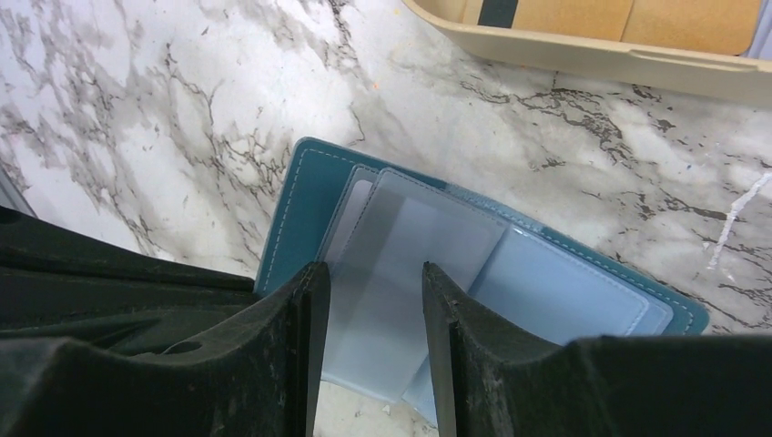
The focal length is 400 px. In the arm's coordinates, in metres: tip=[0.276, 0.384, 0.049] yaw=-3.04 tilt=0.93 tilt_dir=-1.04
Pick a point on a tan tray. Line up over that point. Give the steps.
Tan tray: at (730, 77)
Spot straight below the gripper: (374, 271)
Error right in the picture: about 0.102 m
Error up in the picture: about 0.055 m
Picture right, in the arm's axes = (cos(yaw), sin(yaw)) = (cos(-3.04), sin(-3.04)) = (-0.995, -0.101)
Picture up, in the arm's axes = (-sin(yaw), cos(yaw)) = (0.101, -0.995)
Move = error right * picture right + error up * picture up = 0.102 * (-0.995, -0.101) + 0.055 * (0.101, -0.995) = (-0.096, -0.065) m
New position = tip + move = (0.276, 0.384) + (-0.096, -0.065) = (0.180, 0.319) m
Distance to move = sqrt((-0.096)^2 + (-0.065)^2) = 0.116 m
Lined up before the move (within 0.02 m)? 0.116 >= 0.02, so no
